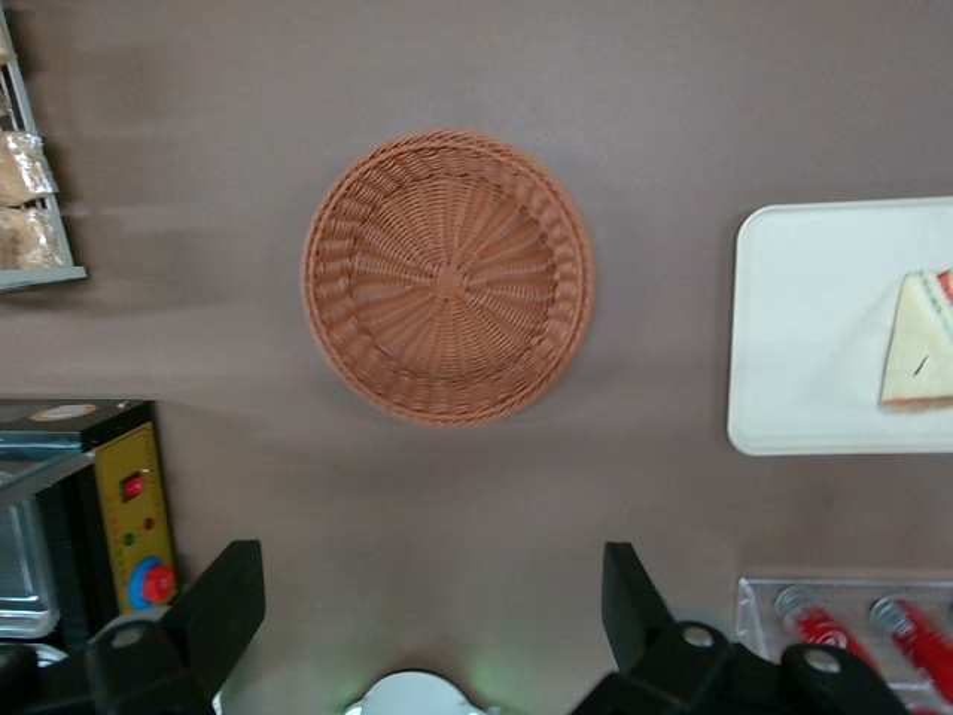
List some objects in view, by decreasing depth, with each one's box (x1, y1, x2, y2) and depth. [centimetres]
- red soda can: [774, 585, 879, 670], 64.8 cm
- red soda can: [870, 596, 953, 703], 62.5 cm
- brown wicker basket: [302, 130, 594, 426], 61.3 cm
- plastic-wrapped bread: [0, 209, 64, 270], 60.4 cm
- white rectangular tray: [728, 197, 953, 454], 59.6 cm
- black yellow toaster oven: [0, 399, 177, 652], 58.7 cm

